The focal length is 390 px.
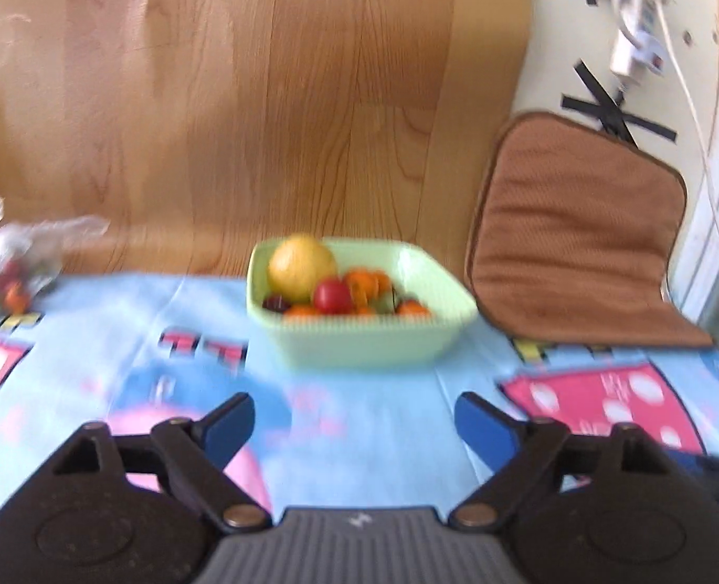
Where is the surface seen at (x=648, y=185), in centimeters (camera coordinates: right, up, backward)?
(40.7, 15.5, -42.7)

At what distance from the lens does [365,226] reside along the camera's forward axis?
455mm

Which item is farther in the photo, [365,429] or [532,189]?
[532,189]

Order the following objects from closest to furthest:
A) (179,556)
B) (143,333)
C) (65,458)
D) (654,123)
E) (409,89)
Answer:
(179,556)
(65,458)
(143,333)
(409,89)
(654,123)

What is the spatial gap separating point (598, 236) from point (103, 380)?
0.57 metres

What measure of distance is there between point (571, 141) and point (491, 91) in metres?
0.12

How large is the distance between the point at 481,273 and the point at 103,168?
1.566 ft

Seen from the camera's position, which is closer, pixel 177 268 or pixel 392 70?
pixel 392 70

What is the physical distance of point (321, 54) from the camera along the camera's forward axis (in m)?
0.34

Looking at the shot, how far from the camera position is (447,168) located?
426 millimetres

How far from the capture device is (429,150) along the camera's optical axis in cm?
41.2

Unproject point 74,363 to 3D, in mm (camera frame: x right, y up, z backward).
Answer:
(-228, -54, -247)

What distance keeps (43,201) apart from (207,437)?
1.634 ft

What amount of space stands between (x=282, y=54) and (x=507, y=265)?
355 mm

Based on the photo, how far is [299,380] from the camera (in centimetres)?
27.2

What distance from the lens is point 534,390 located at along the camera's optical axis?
281 mm

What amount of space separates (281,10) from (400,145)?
19.7 cm

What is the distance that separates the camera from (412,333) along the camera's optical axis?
0.27m

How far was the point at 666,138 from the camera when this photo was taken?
41.1 cm

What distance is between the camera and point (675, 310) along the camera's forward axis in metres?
0.45

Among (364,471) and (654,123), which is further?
(654,123)

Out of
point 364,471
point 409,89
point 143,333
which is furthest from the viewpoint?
point 409,89

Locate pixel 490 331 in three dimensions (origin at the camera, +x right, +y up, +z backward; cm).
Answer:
(12.7, -3.7, -36.3)
